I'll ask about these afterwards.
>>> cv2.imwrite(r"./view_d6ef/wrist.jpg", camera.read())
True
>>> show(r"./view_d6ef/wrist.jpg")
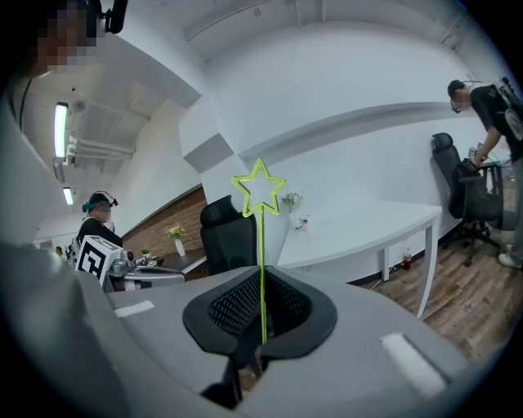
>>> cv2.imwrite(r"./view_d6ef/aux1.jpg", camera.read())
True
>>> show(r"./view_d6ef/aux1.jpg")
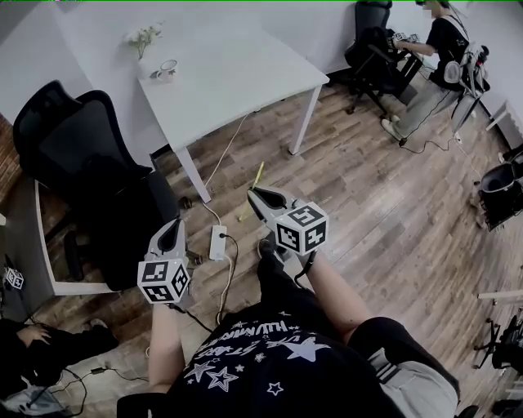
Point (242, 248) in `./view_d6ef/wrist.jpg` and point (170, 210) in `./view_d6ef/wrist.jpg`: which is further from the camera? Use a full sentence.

Seen from the camera, of point (242, 248) in `./view_d6ef/wrist.jpg` and point (170, 210) in `./view_d6ef/wrist.jpg` the further one is point (170, 210) in `./view_d6ef/wrist.jpg`.

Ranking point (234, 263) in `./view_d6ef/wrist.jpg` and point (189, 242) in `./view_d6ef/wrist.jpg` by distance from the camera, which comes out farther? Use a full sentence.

Of the two, point (234, 263) in `./view_d6ef/wrist.jpg` and point (189, 242) in `./view_d6ef/wrist.jpg`, the farther is point (189, 242) in `./view_d6ef/wrist.jpg`.

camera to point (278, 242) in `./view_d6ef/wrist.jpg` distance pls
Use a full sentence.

The estimated depth of point (278, 242) in `./view_d6ef/wrist.jpg` from the camera is 42.1 inches.

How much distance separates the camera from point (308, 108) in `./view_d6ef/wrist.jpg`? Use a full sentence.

The depth of point (308, 108) in `./view_d6ef/wrist.jpg` is 30.0 inches.

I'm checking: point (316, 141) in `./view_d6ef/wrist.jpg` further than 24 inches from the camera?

Yep

